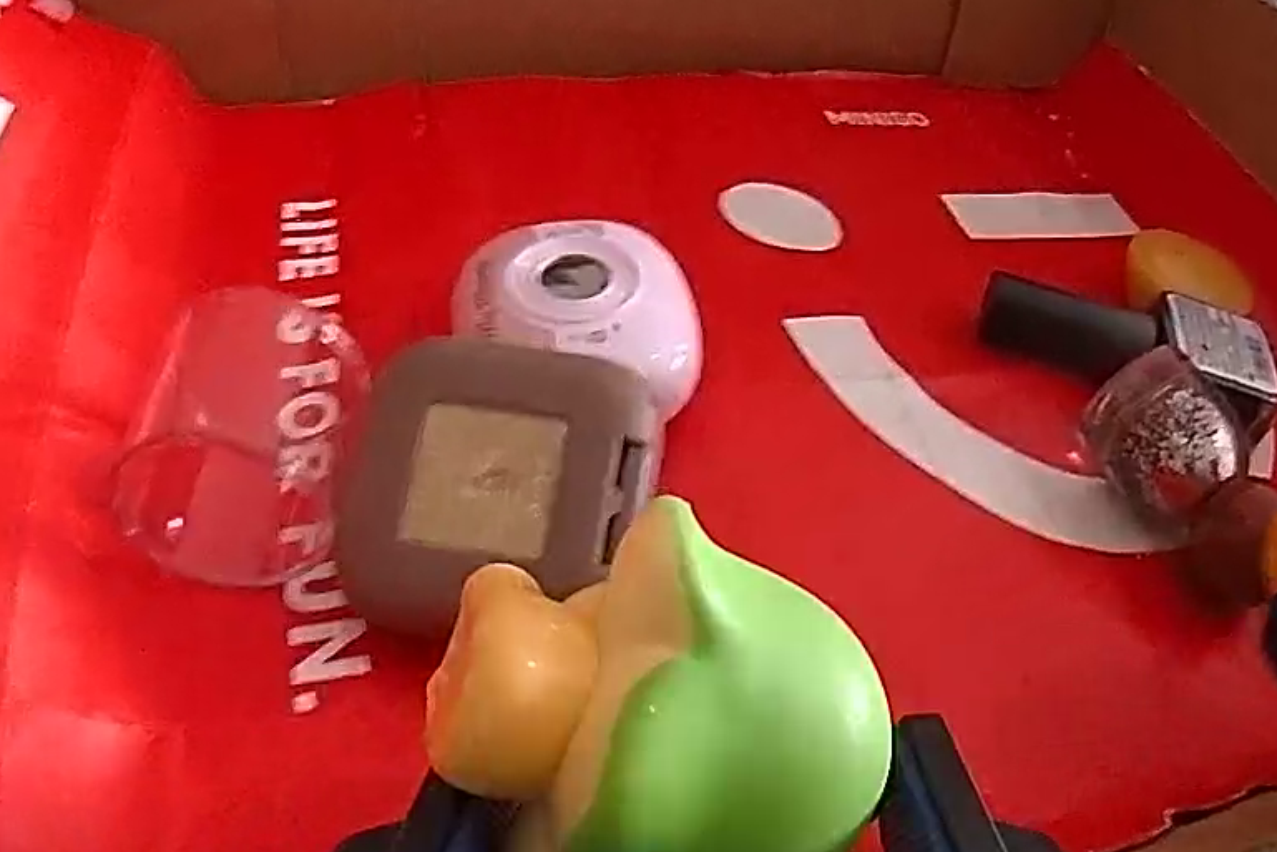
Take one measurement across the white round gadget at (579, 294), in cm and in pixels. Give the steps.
Actual size ≈ 4.8 cm
Endpoints: (476, 251), (700, 344)
Size in the image = √((700 − 476)² + (344 − 251)²) = 243 px
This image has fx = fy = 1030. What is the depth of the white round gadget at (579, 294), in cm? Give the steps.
Distance = focal length × actual size ÷ size in the image = 1030 × 4.8 ÷ 243 = 20.3 cm
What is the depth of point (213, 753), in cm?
14.3
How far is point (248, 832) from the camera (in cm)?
13.6
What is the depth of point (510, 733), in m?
0.091
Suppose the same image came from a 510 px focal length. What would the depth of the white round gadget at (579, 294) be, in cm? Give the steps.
Distance = focal length × actual size ÷ size in the image = 510 × 4.8 ÷ 243 = 10.1 cm
